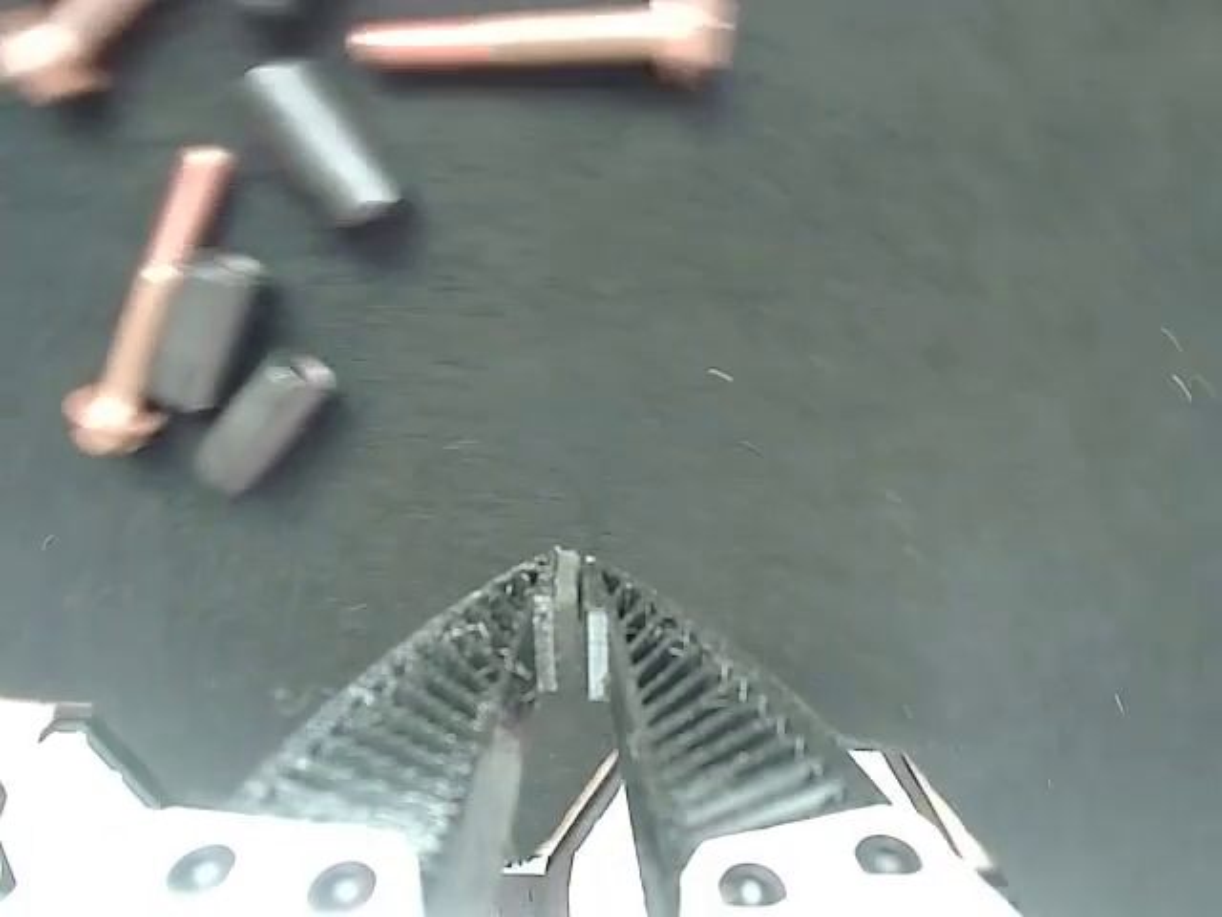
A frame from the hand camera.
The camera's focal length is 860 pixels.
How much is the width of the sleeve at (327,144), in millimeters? 19 mm
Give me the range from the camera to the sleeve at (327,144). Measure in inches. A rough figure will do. 7 in
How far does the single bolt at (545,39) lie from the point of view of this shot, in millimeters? 183 mm
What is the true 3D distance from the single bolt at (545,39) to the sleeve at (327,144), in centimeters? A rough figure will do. 5 cm
